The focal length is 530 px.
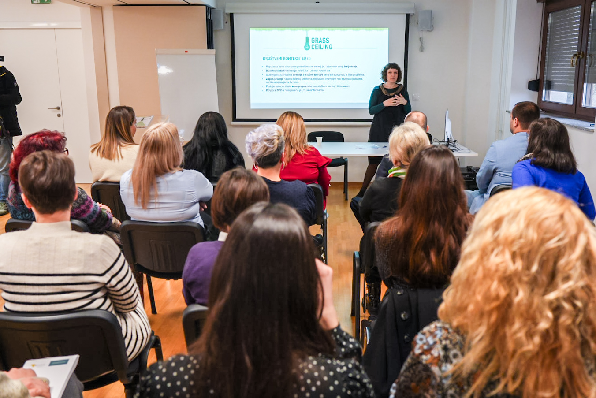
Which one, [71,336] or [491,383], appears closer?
[491,383]

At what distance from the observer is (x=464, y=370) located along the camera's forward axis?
3.06ft

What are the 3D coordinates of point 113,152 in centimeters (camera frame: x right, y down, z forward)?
(-119, -30, 345)

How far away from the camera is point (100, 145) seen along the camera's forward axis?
11.6ft

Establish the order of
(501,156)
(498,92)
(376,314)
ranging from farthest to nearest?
(498,92)
(501,156)
(376,314)

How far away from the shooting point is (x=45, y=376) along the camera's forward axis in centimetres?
140

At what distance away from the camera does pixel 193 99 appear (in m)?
6.67

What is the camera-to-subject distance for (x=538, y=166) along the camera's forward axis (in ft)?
9.28

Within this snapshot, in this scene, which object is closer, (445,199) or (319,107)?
(445,199)

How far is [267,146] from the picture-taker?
2.84 metres

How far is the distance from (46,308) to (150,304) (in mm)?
1833

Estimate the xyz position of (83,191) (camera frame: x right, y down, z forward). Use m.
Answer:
(-1.14, -0.04, 2.84)

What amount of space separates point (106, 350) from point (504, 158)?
2.76 meters

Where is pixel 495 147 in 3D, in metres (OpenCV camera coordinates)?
(1.34, -0.35, 3.57)

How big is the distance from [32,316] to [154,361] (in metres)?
1.26

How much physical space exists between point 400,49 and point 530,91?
1.70 m

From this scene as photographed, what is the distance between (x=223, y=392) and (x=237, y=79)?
635cm

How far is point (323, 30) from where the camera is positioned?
6.77 m

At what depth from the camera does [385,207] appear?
8.96 feet

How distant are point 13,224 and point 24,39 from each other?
5.43m

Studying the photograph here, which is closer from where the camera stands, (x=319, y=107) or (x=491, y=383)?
(x=491, y=383)

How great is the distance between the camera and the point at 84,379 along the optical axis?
1824mm

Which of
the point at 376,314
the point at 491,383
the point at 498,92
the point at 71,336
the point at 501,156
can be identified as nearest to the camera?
the point at 491,383
